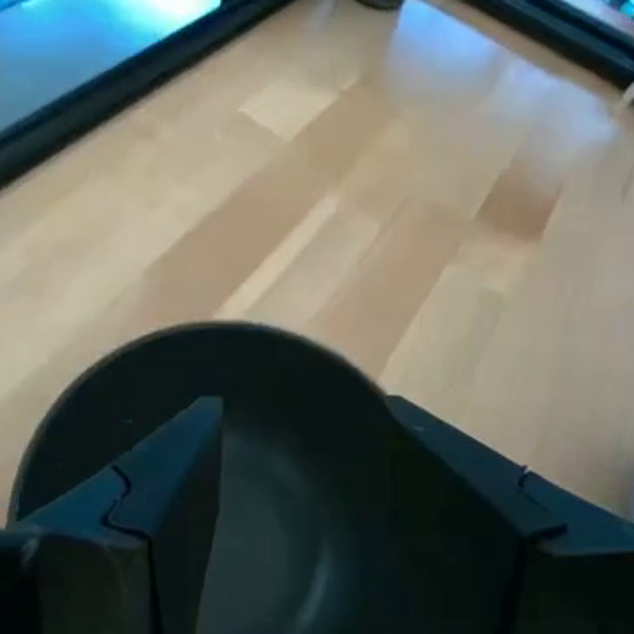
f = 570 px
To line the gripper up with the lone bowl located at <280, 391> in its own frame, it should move 0.003 meters to the right and 0.058 meters down.
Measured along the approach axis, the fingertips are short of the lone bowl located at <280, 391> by 0.128 meters.
